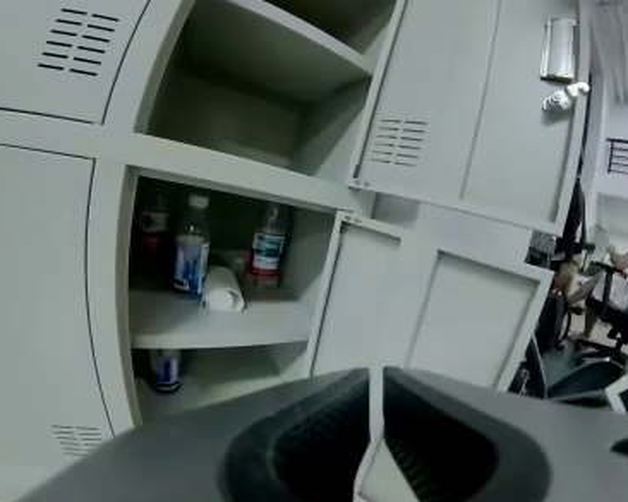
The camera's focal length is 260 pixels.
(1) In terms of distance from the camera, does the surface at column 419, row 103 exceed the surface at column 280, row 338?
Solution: No.
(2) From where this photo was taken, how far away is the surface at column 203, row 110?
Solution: 573 mm.
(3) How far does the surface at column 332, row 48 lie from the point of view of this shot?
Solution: 317 mm.
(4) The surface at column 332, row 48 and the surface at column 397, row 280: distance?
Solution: 336 mm.
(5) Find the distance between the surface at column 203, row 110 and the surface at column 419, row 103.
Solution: 518 mm.
